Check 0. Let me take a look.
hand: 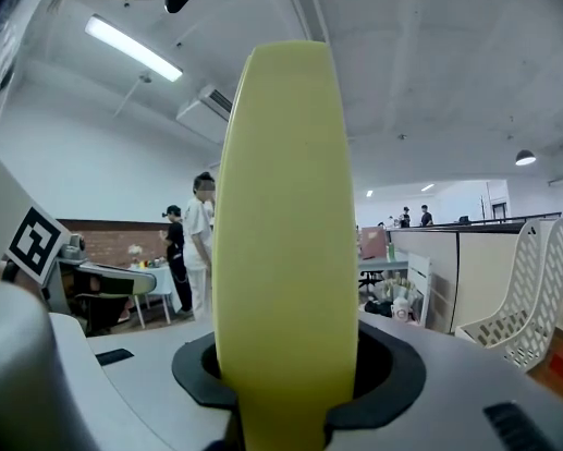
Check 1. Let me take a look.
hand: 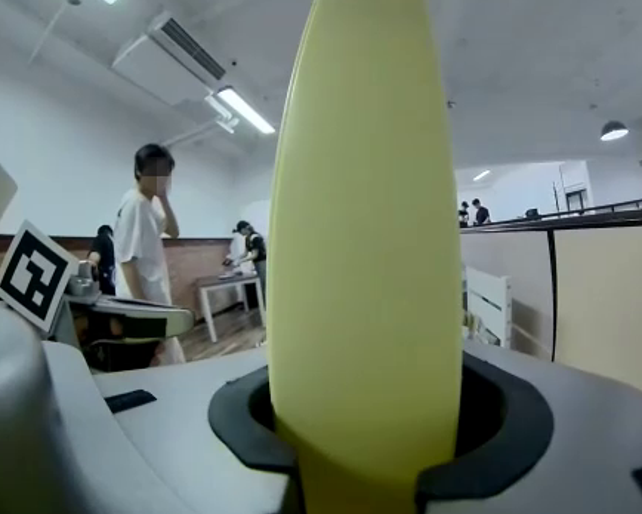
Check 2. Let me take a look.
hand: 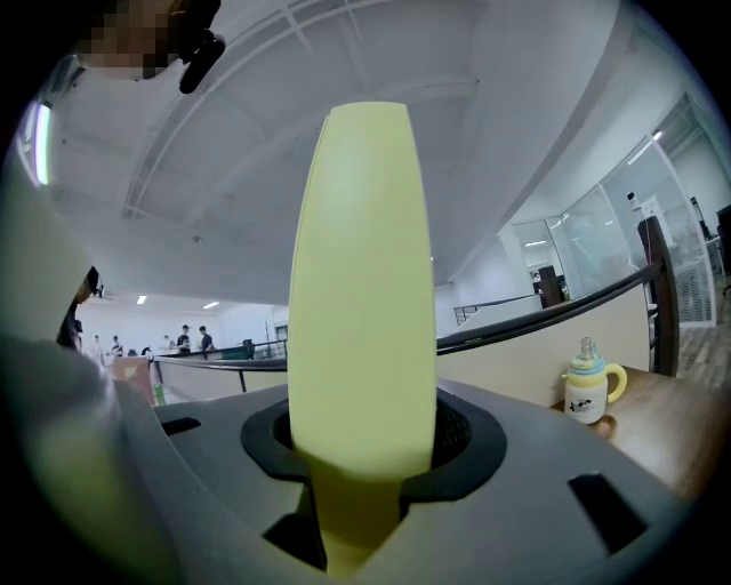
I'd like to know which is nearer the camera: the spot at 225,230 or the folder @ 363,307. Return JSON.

{"estimate": "folder @ 363,307"}

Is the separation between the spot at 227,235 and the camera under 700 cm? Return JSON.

{"estimate": true}

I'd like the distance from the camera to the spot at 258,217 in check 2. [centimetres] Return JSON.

{"estimate_cm": 281.1}

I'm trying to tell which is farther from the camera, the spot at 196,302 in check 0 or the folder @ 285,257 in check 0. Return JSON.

{"estimate": "spot at 196,302 in check 0"}

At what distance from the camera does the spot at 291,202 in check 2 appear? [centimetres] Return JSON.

{"estimate_cm": 280.2}

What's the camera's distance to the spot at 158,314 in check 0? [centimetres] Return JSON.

{"estimate_cm": 199.1}

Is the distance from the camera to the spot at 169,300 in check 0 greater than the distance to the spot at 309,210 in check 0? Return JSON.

{"estimate": true}

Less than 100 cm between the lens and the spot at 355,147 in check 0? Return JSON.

{"estimate": false}

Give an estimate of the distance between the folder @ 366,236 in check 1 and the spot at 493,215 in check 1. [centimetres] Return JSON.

{"estimate_cm": 540.7}

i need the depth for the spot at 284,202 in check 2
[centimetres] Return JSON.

{"estimate_cm": 275.0}

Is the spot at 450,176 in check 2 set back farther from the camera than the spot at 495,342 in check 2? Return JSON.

{"estimate": true}

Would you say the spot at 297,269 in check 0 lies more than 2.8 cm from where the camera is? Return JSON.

{"estimate": true}

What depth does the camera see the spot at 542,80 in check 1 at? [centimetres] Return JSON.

{"estimate_cm": 170.9}

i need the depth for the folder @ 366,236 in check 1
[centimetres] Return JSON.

{"estimate_cm": 5.8}

